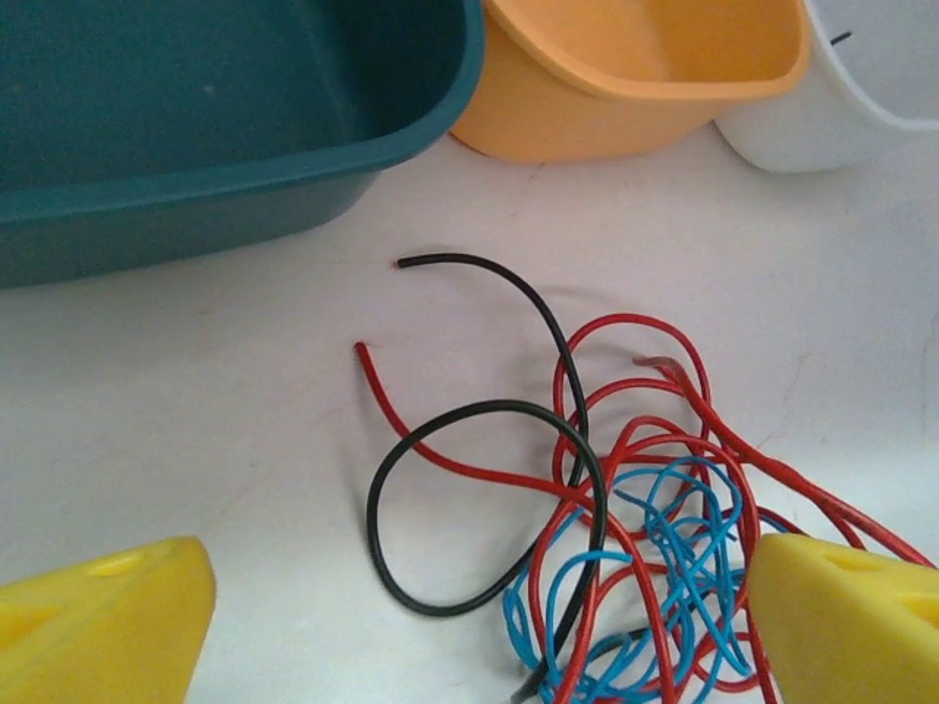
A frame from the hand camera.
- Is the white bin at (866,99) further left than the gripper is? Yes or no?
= No.
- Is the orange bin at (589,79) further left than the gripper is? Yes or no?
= No.
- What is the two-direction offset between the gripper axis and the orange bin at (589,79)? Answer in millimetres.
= 31 right; 71 up
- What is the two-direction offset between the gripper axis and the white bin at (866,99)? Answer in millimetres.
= 161 right; 64 up
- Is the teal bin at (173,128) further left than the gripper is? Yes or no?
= Yes.
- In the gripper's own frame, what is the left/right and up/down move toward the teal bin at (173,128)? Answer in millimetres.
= 89 left; 58 up
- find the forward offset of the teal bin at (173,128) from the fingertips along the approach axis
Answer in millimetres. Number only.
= 109
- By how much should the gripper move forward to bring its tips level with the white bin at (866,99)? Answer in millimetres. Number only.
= 190
